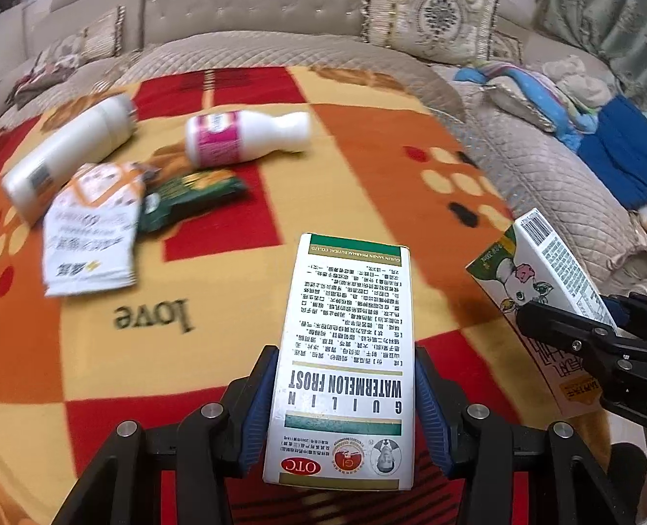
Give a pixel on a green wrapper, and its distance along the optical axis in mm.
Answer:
[187,197], 204 mm

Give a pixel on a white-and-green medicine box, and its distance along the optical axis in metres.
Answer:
(348, 349), 0.103 metres

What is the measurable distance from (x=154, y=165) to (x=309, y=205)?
0.538 ft

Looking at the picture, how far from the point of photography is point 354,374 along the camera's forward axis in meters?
0.098

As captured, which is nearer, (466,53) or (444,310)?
(444,310)

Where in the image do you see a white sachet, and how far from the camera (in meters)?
[92, 227], 0.173 meters

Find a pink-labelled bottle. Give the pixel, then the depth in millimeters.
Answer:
[246, 136], 233 millimeters

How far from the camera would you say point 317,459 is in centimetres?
8.2

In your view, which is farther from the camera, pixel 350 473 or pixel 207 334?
pixel 207 334

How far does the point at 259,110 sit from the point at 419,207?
9.06 inches

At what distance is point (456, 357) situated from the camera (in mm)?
171

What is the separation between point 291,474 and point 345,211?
0.640ft

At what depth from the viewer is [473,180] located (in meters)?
0.300

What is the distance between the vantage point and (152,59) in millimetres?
800

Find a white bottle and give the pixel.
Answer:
[68,158]

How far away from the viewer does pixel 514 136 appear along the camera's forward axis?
81.8 cm

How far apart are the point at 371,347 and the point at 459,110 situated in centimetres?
123.2

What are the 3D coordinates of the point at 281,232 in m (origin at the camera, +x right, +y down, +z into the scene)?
(-0.030, -0.022, 0.217)

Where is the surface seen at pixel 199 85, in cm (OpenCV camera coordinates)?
(-19.4, -27.4, 37.9)

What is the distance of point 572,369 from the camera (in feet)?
0.366

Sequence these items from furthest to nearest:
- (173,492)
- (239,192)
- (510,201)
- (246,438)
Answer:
1. (510,201)
2. (239,192)
3. (173,492)
4. (246,438)

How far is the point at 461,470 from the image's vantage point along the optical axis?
2.30 inches
